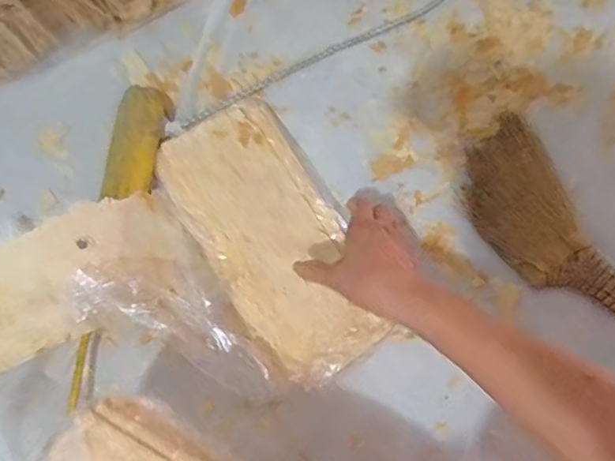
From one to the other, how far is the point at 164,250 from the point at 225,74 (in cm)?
22.4

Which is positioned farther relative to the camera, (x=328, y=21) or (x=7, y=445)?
(x=328, y=21)

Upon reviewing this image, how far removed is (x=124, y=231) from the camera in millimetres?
582

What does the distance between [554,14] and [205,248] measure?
0.496 m

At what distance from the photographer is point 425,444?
58.0 cm

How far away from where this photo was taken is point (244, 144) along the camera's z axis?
62.5 centimetres

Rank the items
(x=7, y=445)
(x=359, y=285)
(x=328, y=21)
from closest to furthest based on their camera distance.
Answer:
(x=359, y=285) → (x=7, y=445) → (x=328, y=21)

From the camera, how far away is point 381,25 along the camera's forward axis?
65.9 centimetres

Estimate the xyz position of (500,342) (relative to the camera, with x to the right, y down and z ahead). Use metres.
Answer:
(0.138, 0.080, 0.383)

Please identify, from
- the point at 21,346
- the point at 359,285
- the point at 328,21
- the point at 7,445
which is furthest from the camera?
the point at 328,21

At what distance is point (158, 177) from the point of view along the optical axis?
24.06 inches

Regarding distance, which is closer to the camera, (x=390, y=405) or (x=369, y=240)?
(x=369, y=240)

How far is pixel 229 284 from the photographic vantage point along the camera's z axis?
58.6cm

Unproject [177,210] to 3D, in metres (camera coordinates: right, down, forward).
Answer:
(-0.140, -0.022, 0.605)

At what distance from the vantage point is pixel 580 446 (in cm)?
33.6

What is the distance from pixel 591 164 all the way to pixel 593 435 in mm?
362

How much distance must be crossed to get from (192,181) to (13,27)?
0.818ft

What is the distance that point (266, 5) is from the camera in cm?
67.7

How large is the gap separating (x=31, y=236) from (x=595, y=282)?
0.568 metres

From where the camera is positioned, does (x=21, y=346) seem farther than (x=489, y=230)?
No

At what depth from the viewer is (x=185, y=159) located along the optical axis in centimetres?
61.8

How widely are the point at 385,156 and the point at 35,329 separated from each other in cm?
39.7

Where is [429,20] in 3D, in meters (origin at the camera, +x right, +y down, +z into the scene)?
(0.147, -0.254, 0.655)
